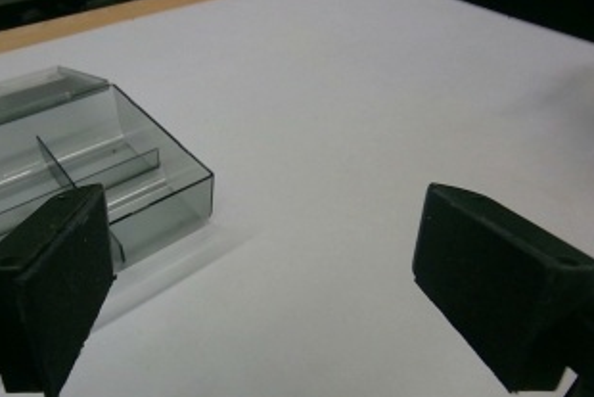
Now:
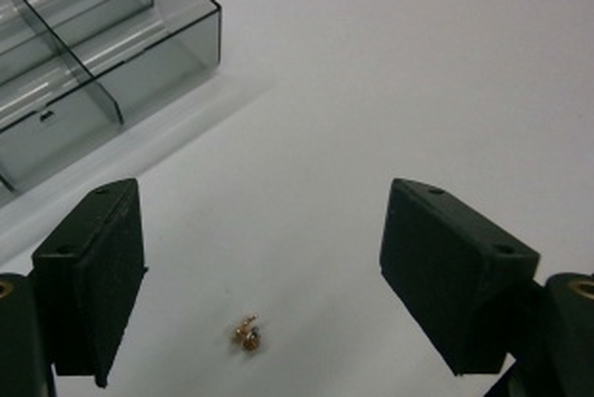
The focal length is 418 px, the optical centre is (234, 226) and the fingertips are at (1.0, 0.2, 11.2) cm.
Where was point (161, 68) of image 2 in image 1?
[163, 218]
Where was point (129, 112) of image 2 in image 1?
[130, 253]
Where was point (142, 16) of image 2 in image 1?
[149, 174]
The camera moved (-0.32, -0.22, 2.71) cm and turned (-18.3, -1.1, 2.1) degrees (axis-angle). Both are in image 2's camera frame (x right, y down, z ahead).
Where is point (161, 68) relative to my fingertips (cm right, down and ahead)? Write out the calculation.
In image 1: (163, 218)
Lens distortion: small, but the shift is too small to rely on once the turn is undone
Depth by eye ≈ 19.4 cm
Right of the camera = (x - centre x) * depth / focal length = (161 - 234) * 19.4 / 418 = -3.4 cm
Down from the camera = (y - centre y) * depth / focal length = (68 - 226) * 19.4 / 418 = -7.3 cm
Offset = (right, down, depth) - fingertips = (-3.4, -7.3, 19.4) - (1.0, 0.2, 11.2) = (-4.4, -7.5, 8.2) cm
Is that point where the fingertips would close? no
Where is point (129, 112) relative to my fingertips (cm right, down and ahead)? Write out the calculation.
In image 1: (130, 253)
Lens distortion: small
Corrected for the turn = (130, 253) rotated by (18.3, 1.1, -2.1) degrees = (134, 121)
Disparity in y = 121 - 112 = 9 px, too small to triangulate
Depth by eye ≈ 20.5 cm
Right of the camera = (x - centre x) * depth / focal length = (129 - 234) * 20.5 / 418 = -5.1 cm
Down from the camera = (y - centre y) * depth / focal length = (112 - 226) * 20.5 / 418 = -5.6 cm
Offset = (right, down, depth) - fingertips = (-5.1, -5.6, 20.5) - (1.0, 0.2, 11.2) = (-6.1, -5.8, 9.3) cm
Is that point where the fingertips would close? no
